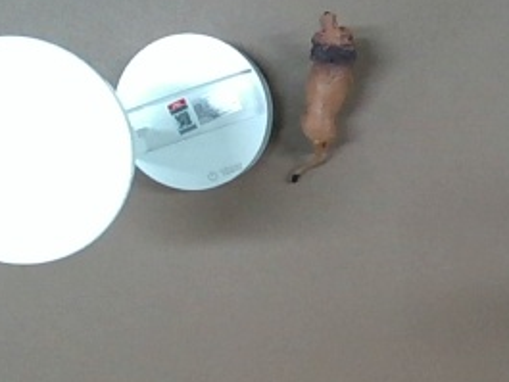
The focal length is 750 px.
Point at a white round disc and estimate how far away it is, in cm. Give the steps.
Location: (16, 148)
Edge pixels: (16, 37), (16, 262)
Size in pixels = 262 - 37 = 225 px
Real size ≈ 11.5 cm
Distance = focal length · real size / size in pixels = 750 · 11.5 / 225 = 38.3 cm
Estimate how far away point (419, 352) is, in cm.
62.5
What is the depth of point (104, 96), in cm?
37.8
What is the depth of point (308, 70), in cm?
58.7
